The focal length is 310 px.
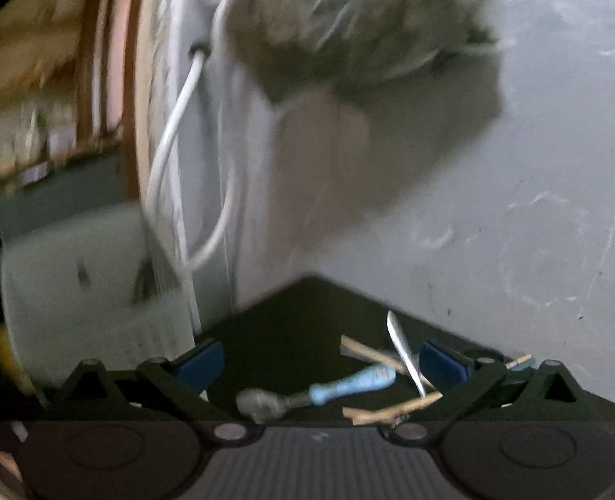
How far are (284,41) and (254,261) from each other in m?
0.43

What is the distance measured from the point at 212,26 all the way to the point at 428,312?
23.13 inches

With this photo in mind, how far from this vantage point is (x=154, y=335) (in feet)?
0.54

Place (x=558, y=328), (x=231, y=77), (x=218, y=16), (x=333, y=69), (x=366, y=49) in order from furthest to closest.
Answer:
(x=231, y=77), (x=218, y=16), (x=558, y=328), (x=333, y=69), (x=366, y=49)

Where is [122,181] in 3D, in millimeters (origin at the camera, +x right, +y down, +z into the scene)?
(-542, -207, 776)

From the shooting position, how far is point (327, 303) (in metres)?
0.41

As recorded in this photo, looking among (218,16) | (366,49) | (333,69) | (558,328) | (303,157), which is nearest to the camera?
(366,49)

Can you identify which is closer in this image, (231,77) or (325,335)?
(325,335)

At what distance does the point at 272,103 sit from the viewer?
297 mm

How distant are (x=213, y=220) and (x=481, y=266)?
1.589 feet

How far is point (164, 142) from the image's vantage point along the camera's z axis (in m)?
0.36

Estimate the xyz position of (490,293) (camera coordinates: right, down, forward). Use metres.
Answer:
(0.205, 0.047, 0.301)

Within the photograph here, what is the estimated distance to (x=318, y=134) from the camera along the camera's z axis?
1.302 feet

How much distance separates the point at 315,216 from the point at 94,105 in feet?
4.78

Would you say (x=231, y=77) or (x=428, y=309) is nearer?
(x=428, y=309)

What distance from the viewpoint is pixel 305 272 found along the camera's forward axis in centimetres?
49.3

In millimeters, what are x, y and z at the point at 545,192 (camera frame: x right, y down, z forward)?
(231, -59, 232)

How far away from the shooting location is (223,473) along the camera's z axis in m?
0.04

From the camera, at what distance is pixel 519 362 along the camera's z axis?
0.898 ft

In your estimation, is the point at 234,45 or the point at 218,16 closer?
the point at 234,45

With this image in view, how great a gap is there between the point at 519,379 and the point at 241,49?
0.30 m

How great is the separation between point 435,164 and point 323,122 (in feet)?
0.53

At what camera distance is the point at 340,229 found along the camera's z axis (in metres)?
0.42
